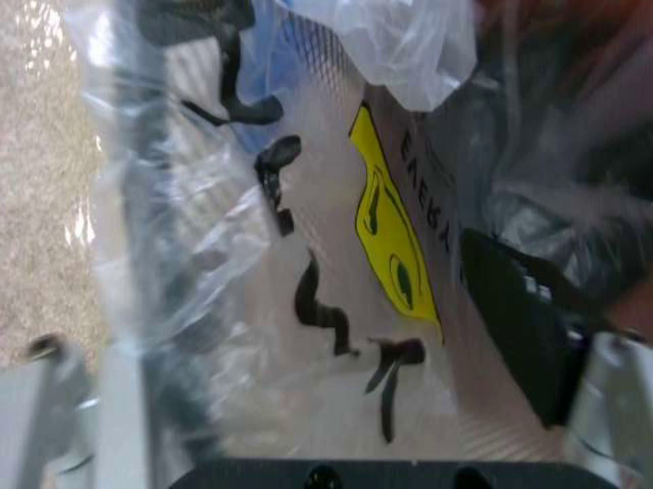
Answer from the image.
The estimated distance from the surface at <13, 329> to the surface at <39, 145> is 108 mm.
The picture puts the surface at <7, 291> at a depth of 250 mm.
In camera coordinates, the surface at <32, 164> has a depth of 257 mm.
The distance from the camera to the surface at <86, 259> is 260 mm.
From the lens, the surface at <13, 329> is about 250 mm away.
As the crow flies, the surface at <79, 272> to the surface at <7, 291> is 51 mm.
